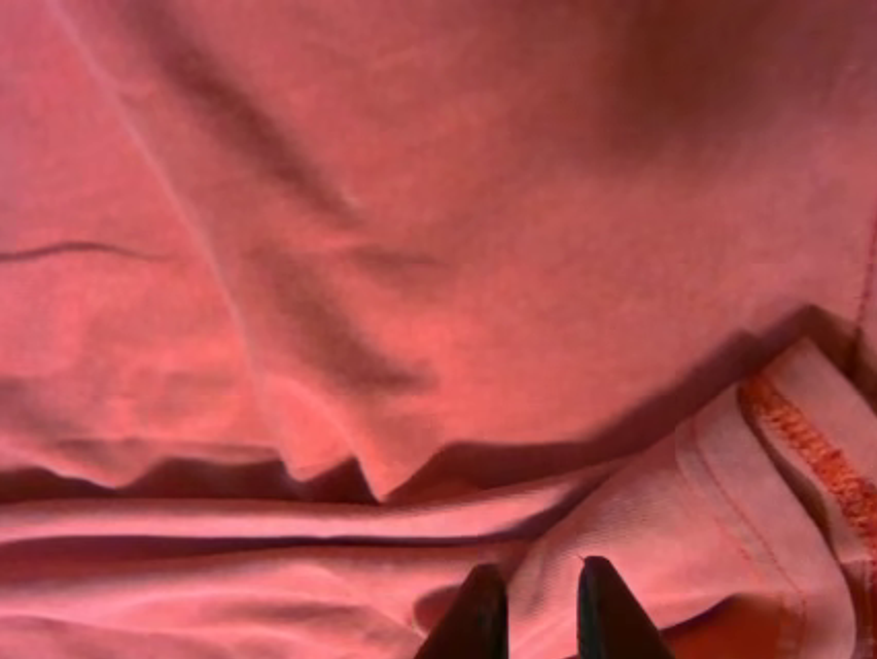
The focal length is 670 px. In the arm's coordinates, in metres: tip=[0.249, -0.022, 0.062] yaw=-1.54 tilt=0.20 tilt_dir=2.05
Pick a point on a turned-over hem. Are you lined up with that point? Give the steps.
Turned-over hem: at (832, 474)
Going straight down, the gripper lands at: (596, 357)
Gap right in the image ≈ 0.054 m
Gap up in the image ≈ -0.015 m
Image right, in the arm's axes = (cos(yaw), sin(yaw)) = (cos(-1.54), sin(-1.54)) = (0.031, -1.000)
Image up, in the arm's axes = (-sin(yaw), cos(yaw)) = (1.000, 0.031)
Move = gap right × image right + gap up × image up = 0.054 × (0.031, -1.000) + (-0.015) × (1.000, 0.031) = (-0.013, -0.054) m
New position = tip + move = (0.249, -0.022) + (-0.013, -0.054) = (0.236, -0.076) m
Length of the move = √((-0.013)² + (-0.054)²) = 0.056 m
Lined up (within 0.02 m)? 0.056 ≥ 0.02, so no
